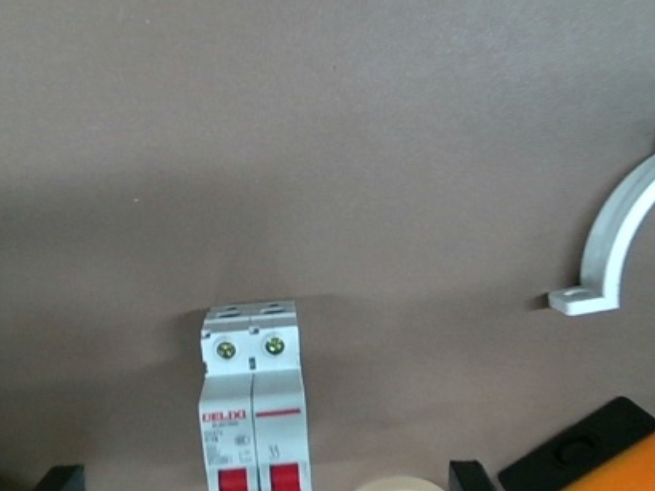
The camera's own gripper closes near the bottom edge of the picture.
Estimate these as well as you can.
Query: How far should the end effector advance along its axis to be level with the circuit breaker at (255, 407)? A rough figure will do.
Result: 4 centimeters
